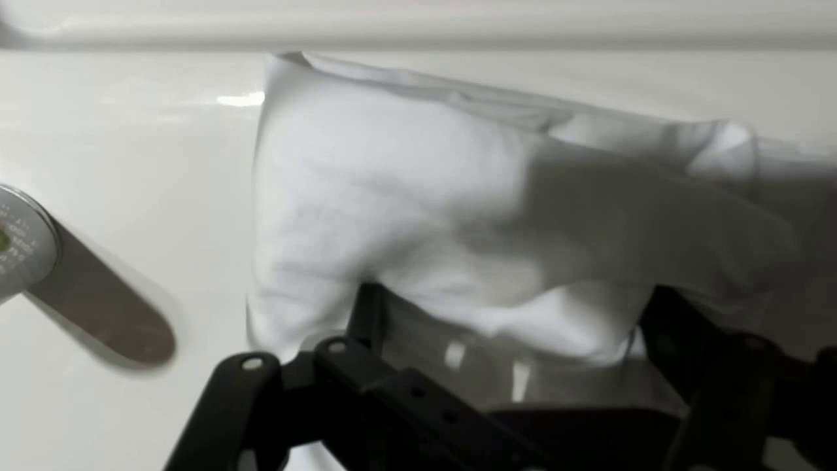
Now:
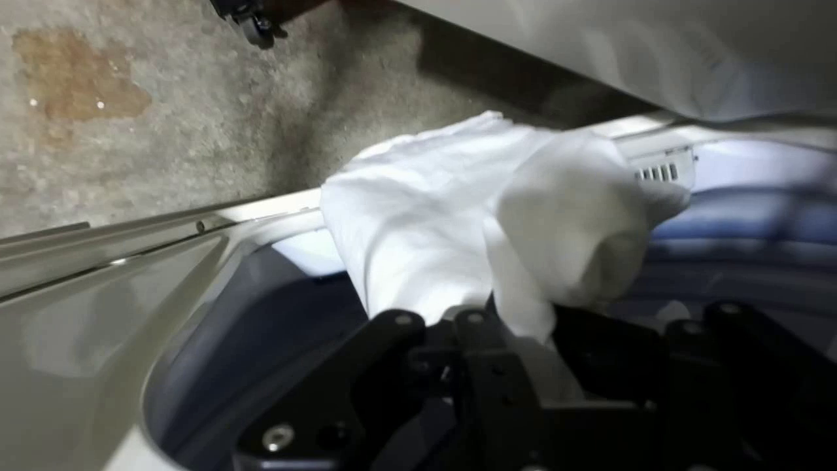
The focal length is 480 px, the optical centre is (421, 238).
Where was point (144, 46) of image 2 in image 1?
out of view
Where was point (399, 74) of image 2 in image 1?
out of view
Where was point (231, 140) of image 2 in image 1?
out of view
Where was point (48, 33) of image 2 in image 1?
out of view
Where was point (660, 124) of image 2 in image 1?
out of view
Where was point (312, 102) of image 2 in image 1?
out of view
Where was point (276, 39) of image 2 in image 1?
out of view
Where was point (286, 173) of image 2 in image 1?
out of view
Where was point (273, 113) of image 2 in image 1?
out of view
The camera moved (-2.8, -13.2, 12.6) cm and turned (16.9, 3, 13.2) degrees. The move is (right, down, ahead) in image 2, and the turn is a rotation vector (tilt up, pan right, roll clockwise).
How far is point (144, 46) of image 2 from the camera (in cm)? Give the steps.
In image 1: out of view, so can't triangulate
Depth ≈ 84.3 cm
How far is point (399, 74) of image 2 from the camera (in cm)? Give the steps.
In image 1: out of view, so can't triangulate
Depth ≈ 87.3 cm
